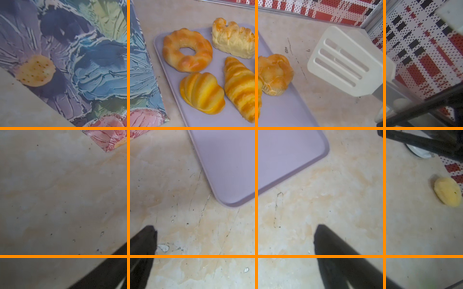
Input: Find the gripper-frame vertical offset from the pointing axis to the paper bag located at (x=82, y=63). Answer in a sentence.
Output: In the wrist view, the vertical jog that puts the tool tip in line with the paper bag located at (x=82, y=63) is 8.2 cm up.
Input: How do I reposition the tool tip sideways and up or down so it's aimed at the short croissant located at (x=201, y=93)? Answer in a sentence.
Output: The horizontal and vertical correction to target the short croissant located at (x=201, y=93) is 5.5 cm to the left and 3.1 cm up.
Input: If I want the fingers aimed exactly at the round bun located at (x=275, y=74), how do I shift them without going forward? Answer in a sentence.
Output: For the TCP to aim directly at the round bun located at (x=275, y=74), the required in-plane correction is 8.9 cm to the right and 5.5 cm up.
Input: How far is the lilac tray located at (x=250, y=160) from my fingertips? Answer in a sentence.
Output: The Euclidean distance from the gripper fingertips to the lilac tray located at (x=250, y=160) is 21.5 cm.
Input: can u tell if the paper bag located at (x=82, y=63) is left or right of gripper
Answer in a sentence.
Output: In this image, the paper bag located at (x=82, y=63) sits on the gripper's left.
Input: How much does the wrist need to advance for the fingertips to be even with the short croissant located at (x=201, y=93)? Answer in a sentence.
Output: In the gripper's forward direction, the gap from the tips to the short croissant located at (x=201, y=93) measures 23.5 cm.
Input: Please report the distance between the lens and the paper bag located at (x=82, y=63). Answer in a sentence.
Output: From where the picture was taken, the paper bag located at (x=82, y=63) is about 15.5 cm away.
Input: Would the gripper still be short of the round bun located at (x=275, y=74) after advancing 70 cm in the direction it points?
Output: No
